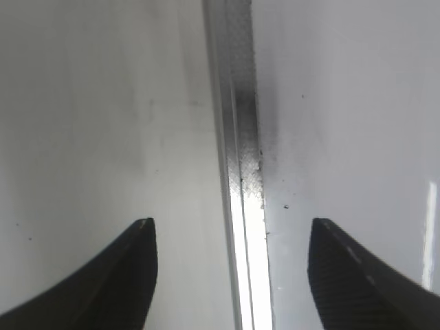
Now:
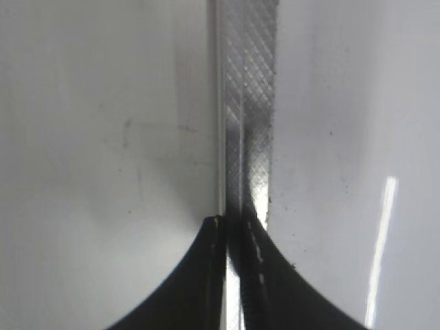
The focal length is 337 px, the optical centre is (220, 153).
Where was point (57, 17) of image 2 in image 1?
[104, 33]
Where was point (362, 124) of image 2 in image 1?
[328, 95]
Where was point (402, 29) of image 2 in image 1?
[349, 22]
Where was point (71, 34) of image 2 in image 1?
[113, 44]
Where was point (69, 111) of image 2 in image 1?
[113, 97]
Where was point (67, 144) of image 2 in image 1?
[112, 121]
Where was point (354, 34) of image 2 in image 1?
[312, 28]
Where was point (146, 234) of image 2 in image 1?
[170, 188]
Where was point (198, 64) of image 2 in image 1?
[199, 57]
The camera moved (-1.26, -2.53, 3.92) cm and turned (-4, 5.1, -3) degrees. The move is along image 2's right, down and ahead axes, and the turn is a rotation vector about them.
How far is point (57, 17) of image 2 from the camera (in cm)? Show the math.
Match in image 1: (104, 33)
Lens distortion: small
Without the rotation = (104, 33) rotated by (4, -5.1, 3) degrees = (73, -6)
Shift in y = -6 - 17 = -23 px
Pixels from centre = -6 - 153 = -159 px
Depth = (focal length × move down - pixels from centre × move ahead) / shift = (337 × (-2.53) - (-159) × 3.92) / (-23) = (-852.61 - (-623.28)) / (-23) = -229.33 / (-23) = 10.0 cm
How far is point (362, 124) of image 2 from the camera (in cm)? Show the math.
Match in image 1: (328, 95)
Lens distortion: small
Without the rotation = (328, 95) rotated by (4, -5.1, 3) degrees = (300, 77)
Shift in x = 300 - 362 = -62 px
Pixels from centre = 300 - 220 = 80 px
Depth = (focal length × move right - pixels from centre × move ahead) / shift = (337 × (-1.26) - 80 × 3.92) / (-62) = (-424.62 - 313.6) / (-62) = -738.22 / (-62) = 11.9 cm
